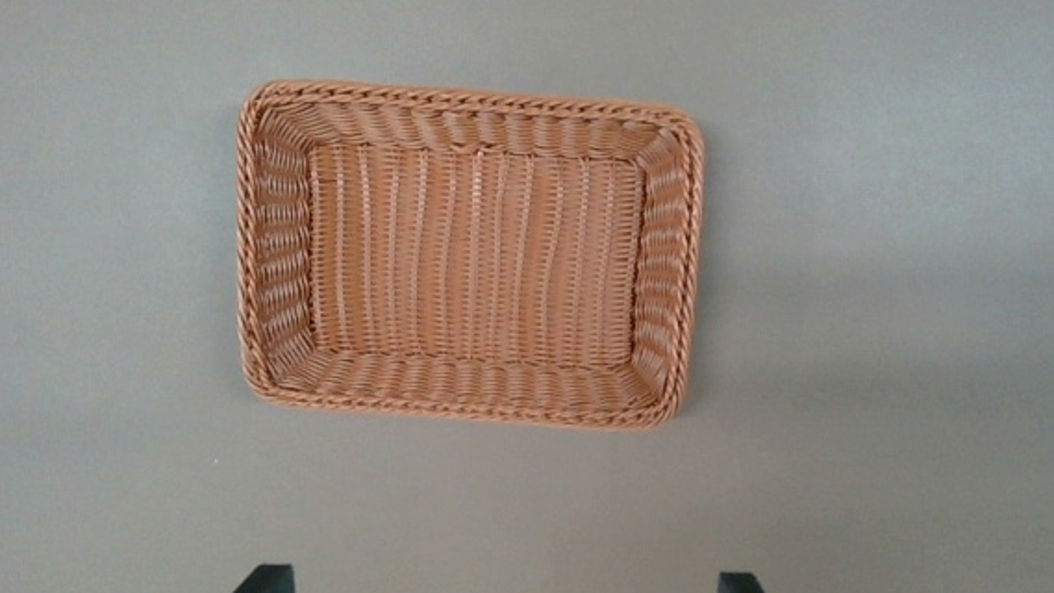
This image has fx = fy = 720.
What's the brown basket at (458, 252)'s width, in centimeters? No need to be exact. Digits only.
24
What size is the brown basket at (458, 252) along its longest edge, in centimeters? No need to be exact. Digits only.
34
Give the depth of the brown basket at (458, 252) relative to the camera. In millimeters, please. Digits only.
595
